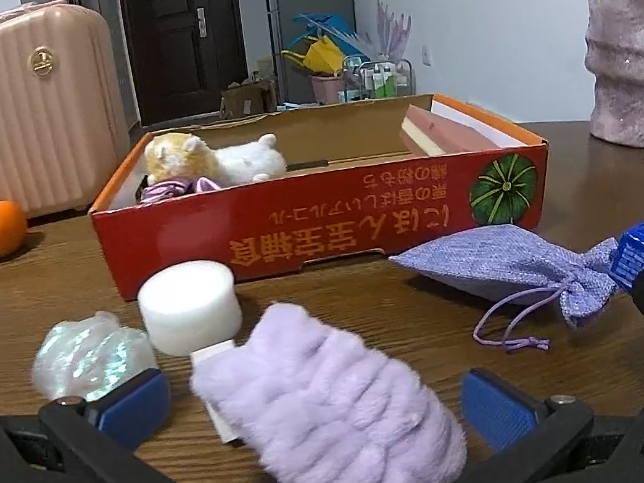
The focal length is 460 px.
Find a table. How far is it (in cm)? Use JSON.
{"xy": [12, 402], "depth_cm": 22.2}
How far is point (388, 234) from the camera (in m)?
0.312
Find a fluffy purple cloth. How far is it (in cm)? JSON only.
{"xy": [329, 417], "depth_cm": 14.1}
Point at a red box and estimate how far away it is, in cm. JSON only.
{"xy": [320, 229], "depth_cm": 30.2}
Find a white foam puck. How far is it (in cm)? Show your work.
Position in the image: (187, 297)
Edge pixels: (143, 323), (235, 292)
Apparent span = √((235 - 143)² + (323 - 292)²) = 97 px
Real span ≈ 5.6 cm
Depth = focal length · real span / apparent span = 460 · 5.6 / 97 = 26.6 cm
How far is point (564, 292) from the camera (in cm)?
21.3
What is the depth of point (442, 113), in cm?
47.1
